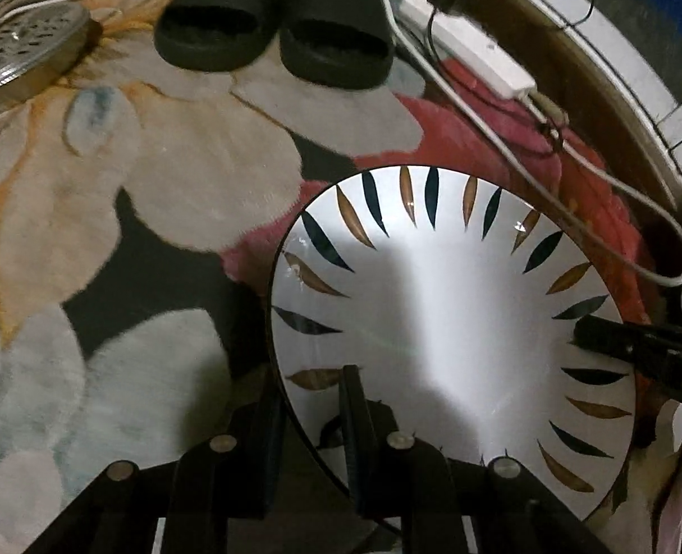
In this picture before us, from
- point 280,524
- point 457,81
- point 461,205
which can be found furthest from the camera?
point 457,81

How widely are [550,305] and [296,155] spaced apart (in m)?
0.183

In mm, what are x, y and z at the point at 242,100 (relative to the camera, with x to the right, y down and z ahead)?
(-66, -124, 212)

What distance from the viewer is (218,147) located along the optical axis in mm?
193

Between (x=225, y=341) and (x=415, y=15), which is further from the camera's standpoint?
(x=415, y=15)

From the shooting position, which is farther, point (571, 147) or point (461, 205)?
point (571, 147)

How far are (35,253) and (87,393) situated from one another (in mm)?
86

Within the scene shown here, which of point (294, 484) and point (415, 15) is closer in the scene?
point (294, 484)

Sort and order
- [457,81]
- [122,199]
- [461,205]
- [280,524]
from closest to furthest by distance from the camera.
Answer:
[280,524] < [122,199] < [461,205] < [457,81]

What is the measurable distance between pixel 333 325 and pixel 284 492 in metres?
0.085

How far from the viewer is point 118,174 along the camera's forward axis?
0.167 m

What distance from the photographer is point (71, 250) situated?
0.144 metres

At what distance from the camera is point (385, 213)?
0.183m

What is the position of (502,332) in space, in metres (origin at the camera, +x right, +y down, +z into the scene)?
(0.090, 0.029, 0.175)

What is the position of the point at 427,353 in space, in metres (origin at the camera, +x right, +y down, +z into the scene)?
(0.042, 0.037, 0.161)

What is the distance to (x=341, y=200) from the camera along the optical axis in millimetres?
167

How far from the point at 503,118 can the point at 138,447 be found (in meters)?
0.409

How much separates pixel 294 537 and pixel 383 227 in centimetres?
16.6

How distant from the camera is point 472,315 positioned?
0.176 m

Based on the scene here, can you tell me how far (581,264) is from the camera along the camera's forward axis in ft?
0.587

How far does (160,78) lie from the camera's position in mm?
200

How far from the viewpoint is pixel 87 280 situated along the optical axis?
143mm

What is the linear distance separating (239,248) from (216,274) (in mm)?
19
